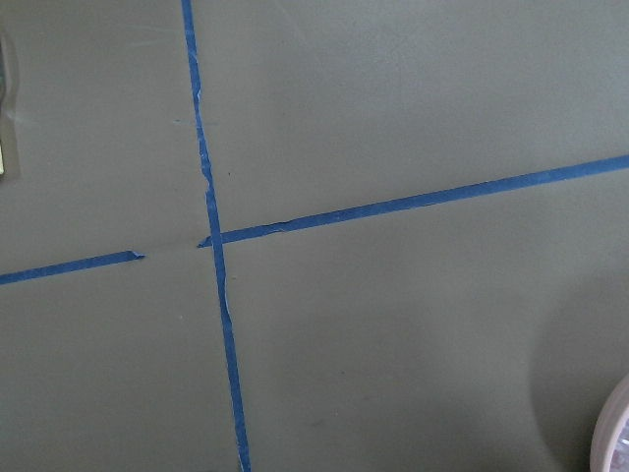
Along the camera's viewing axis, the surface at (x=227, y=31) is 17 inches out.
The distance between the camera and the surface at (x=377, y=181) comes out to 15 inches.
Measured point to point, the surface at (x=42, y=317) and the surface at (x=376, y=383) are 13 inches apart.
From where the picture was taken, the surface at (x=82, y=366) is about 17 inches away.
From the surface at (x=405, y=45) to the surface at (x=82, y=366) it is 17 inches.
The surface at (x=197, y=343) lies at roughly 16 inches from the camera.
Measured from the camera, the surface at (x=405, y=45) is 15 inches away.
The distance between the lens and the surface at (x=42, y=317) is 18 inches.
